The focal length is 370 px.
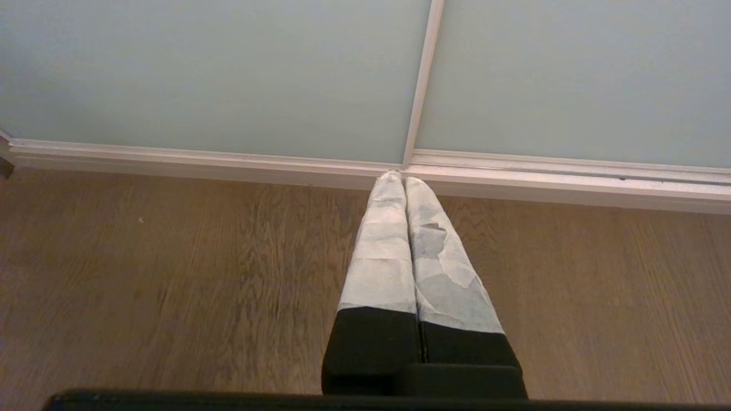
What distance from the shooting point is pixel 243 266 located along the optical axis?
71.5 cm

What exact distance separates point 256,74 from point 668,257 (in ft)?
2.88

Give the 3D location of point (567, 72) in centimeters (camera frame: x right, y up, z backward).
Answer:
(28.1, 18.7, -51.0)

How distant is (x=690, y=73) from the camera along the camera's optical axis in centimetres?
51.3

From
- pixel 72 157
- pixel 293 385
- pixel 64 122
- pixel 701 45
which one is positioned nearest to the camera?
pixel 701 45

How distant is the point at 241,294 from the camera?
2.269ft

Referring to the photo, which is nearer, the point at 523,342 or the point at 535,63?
the point at 535,63

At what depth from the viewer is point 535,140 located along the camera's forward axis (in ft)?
2.10

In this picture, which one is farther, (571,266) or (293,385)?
(571,266)

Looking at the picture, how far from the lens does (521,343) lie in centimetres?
66.9

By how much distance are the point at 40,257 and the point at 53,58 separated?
401 mm

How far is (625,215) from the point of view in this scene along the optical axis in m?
0.80

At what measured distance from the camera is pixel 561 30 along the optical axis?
0.45 metres

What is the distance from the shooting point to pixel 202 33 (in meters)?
0.49

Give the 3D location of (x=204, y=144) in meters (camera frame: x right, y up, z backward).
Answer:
(-0.324, 0.122, -0.729)

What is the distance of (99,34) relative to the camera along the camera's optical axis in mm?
502

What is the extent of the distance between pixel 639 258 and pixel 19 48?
3.762 ft

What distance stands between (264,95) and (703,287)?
3.018ft

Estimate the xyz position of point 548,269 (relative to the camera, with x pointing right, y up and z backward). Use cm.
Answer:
(36.5, -12.9, -73.7)

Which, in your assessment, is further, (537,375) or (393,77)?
(537,375)

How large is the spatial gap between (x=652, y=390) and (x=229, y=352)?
749 millimetres

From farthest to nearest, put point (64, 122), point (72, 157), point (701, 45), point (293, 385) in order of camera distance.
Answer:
point (72, 157)
point (64, 122)
point (293, 385)
point (701, 45)

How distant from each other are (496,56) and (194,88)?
458 mm
